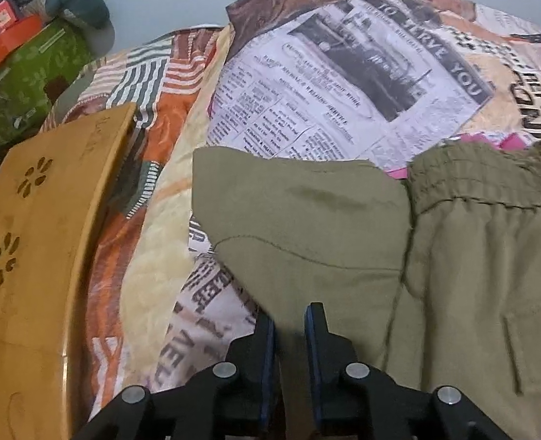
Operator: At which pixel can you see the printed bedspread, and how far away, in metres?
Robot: (339, 85), 0.268 m
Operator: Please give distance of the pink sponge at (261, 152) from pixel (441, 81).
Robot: I can't find the pink sponge in this picture.
